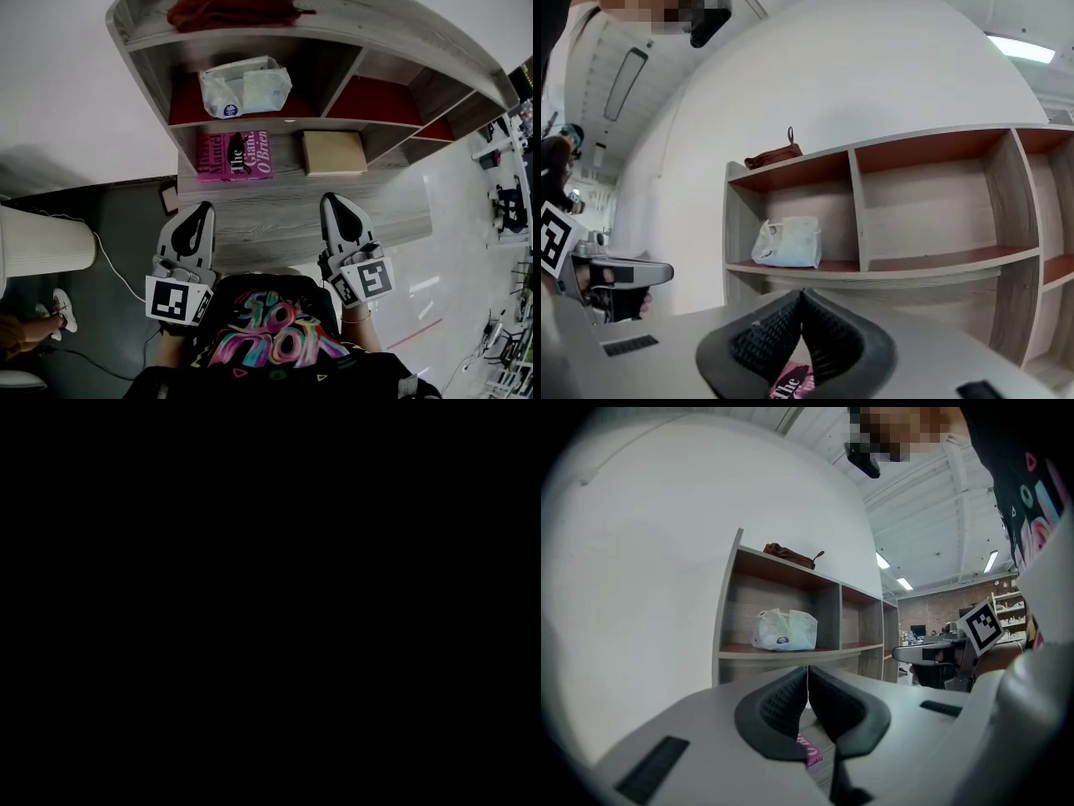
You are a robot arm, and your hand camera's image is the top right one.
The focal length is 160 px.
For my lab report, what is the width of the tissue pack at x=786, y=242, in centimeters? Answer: About 9.5 centimeters.
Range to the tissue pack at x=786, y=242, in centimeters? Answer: Depth: 30.9 centimeters.
